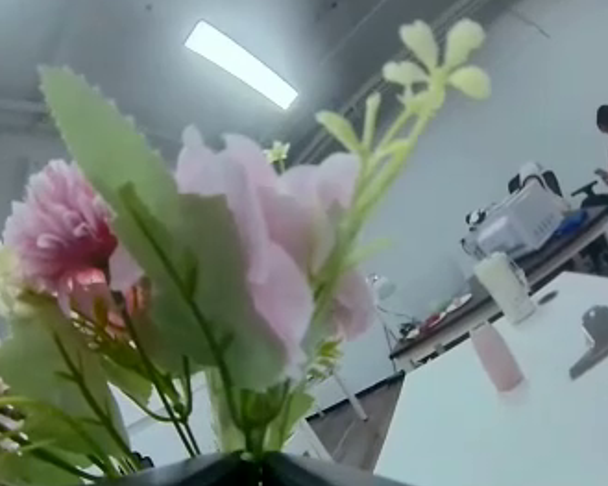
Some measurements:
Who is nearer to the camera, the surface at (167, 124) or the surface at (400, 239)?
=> the surface at (167, 124)
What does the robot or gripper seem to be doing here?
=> Possibly handling or approaching artificial-looking flowers.
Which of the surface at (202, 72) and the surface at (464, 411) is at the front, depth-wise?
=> the surface at (464, 411)
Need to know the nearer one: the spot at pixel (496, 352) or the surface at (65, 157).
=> the spot at pixel (496, 352)
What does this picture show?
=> It shows a close-up of pink flowers and green leaves in a room with a white table, a cluttered bench and a bright ceiling light.
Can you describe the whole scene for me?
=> Pink flowers with green leaves fill the left and middle of the view, close to the camera. Behind them, the tilted room has a white table with a pinkish object and a pale cylindrical object near it, plus another table cluttered with equipment. A bright rectangular light shines from the ceiling above pale walls.
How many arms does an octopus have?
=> An octopus has eight arms.
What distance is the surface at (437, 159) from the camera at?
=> around 10.4 ft
